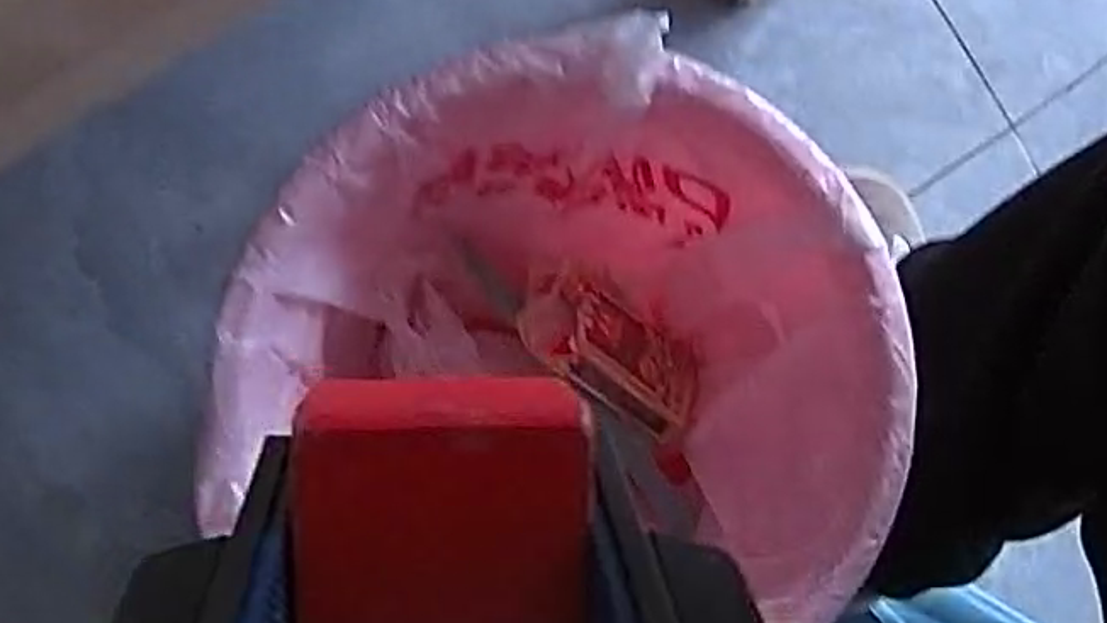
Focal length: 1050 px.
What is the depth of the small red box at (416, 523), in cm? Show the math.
Real size ≈ 3.0 cm
Edges: (291, 523), (590, 523)
Size in the image = 590 - 291 = 299 px
Depth = focal length · real size / size in the image = 1050 · 3.0 / 299 = 10.5 cm
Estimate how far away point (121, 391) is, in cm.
63.1
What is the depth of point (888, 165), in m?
0.669
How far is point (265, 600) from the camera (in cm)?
9.0
